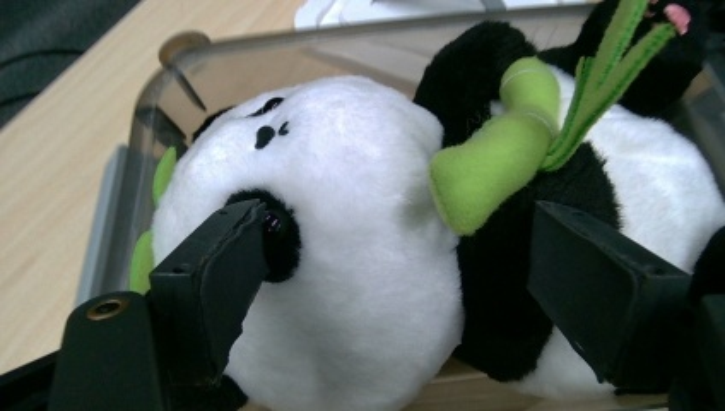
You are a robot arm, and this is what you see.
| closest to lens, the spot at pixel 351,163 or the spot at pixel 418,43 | the spot at pixel 351,163 |
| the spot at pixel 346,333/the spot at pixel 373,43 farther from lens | the spot at pixel 373,43 |
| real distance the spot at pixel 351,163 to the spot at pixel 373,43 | 9cm |
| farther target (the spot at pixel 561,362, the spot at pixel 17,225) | the spot at pixel 17,225 |
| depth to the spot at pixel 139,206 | 14cm |
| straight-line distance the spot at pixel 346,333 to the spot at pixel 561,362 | 6cm |
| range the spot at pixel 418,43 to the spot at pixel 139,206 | 14cm |
